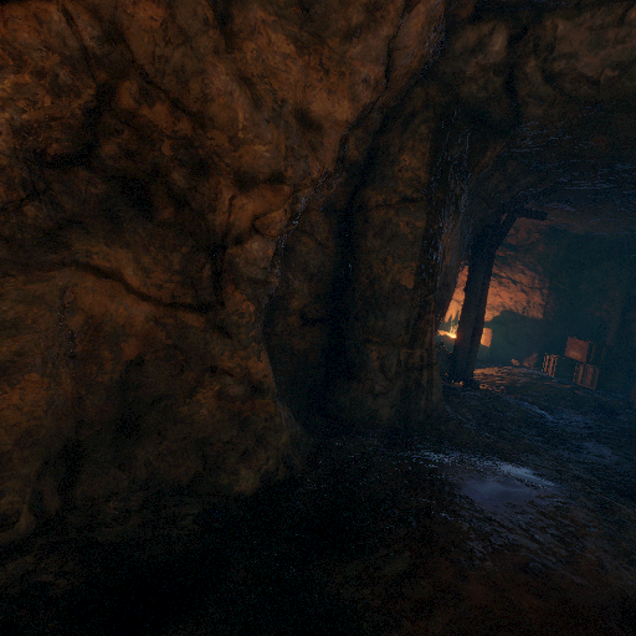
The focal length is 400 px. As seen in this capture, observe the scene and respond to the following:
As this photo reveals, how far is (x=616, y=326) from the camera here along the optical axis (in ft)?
39.5

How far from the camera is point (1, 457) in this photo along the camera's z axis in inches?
91.5

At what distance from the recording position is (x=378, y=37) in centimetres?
374

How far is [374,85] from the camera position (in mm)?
4214

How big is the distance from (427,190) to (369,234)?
0.95m

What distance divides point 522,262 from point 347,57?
11257 millimetres

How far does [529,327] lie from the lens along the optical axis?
13145 mm

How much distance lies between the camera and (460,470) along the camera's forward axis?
4.11 metres

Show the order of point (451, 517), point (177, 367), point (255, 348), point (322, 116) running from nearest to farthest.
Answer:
point (451, 517)
point (177, 367)
point (255, 348)
point (322, 116)

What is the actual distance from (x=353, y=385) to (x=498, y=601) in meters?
3.06

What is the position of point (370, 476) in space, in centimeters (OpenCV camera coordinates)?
(49, 145, 381)

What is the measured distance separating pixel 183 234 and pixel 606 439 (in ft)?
23.1

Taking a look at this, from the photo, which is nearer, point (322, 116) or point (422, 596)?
point (422, 596)

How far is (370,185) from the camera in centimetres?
524

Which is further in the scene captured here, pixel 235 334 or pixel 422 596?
pixel 235 334

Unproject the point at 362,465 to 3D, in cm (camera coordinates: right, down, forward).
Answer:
(44, 144, 408)

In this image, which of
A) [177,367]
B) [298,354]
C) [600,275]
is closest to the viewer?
[177,367]

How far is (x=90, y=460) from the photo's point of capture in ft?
9.90

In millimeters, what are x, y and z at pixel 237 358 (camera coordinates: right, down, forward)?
(-708, 342, 3554)

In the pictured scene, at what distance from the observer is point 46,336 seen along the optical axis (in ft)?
8.85

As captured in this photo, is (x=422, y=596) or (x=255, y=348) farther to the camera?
(x=255, y=348)

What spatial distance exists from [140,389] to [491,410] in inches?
232

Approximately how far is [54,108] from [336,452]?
4021 millimetres
